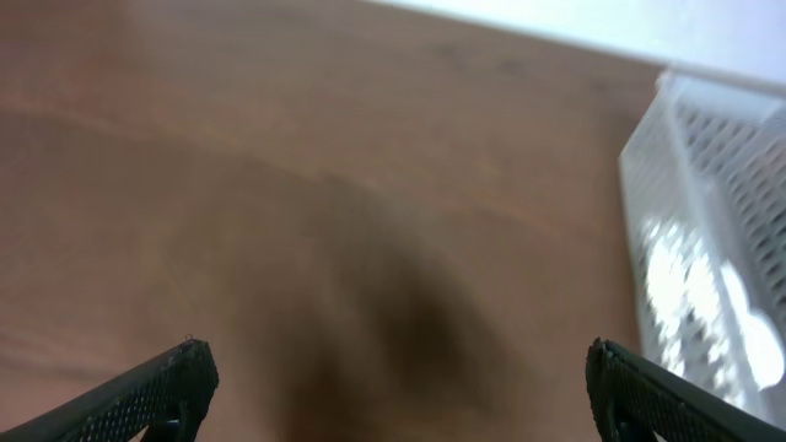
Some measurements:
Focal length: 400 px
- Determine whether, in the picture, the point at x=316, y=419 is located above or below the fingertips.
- below
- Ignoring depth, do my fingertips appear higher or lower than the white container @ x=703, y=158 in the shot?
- lower
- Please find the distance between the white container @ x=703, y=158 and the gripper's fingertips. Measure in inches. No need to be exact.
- 17 in
